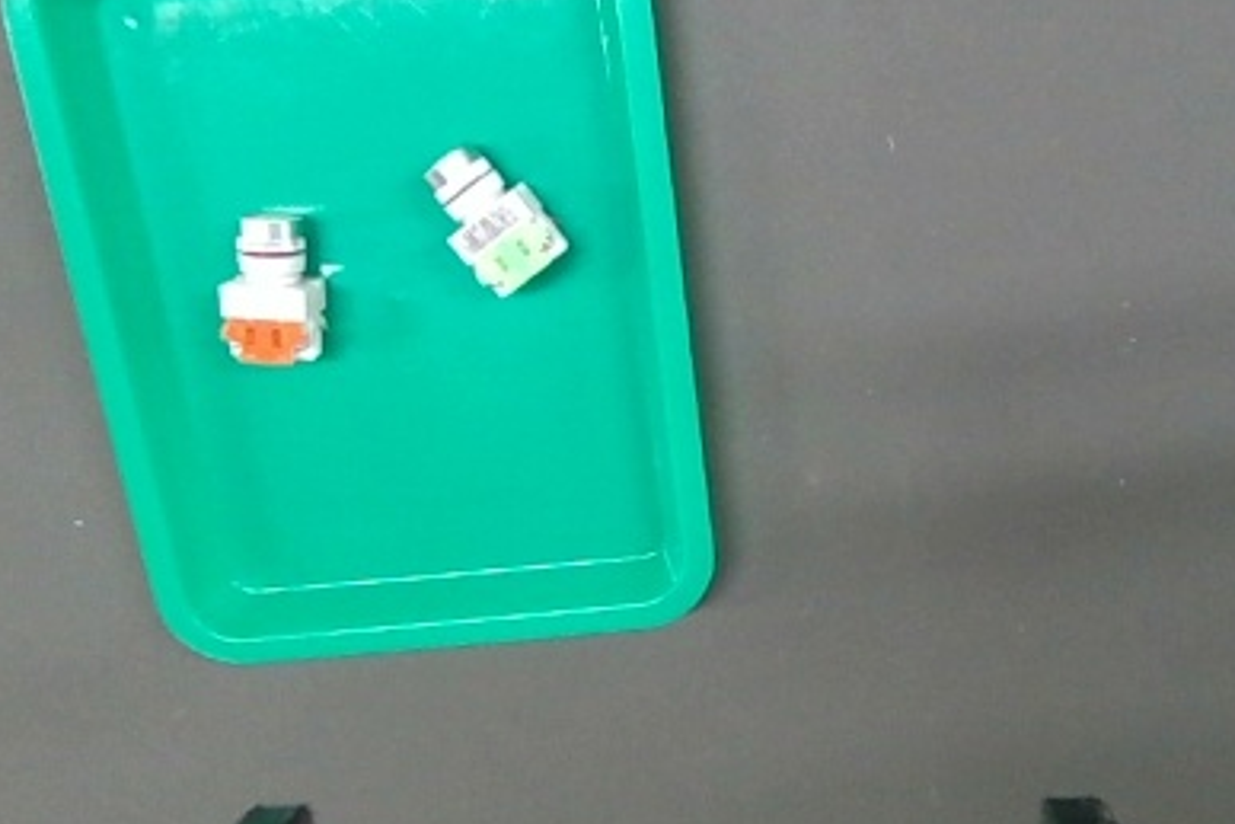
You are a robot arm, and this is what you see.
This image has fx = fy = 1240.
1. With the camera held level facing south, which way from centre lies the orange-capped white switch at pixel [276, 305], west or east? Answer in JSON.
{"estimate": "east"}
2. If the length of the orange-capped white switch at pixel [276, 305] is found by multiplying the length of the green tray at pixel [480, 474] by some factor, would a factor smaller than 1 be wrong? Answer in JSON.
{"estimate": "no"}
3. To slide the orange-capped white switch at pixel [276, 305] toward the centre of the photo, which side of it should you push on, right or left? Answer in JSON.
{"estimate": "left"}
